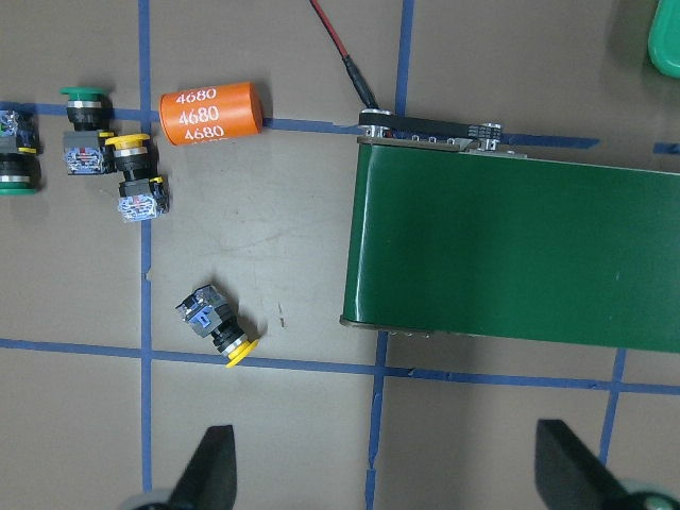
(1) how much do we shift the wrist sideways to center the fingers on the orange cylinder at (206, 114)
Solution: Left: 0.131 m.
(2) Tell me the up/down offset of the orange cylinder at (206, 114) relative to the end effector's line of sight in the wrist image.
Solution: Up: 0.149 m.
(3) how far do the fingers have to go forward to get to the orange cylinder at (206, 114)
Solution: 0.278 m.
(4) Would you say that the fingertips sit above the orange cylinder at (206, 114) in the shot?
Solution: No.
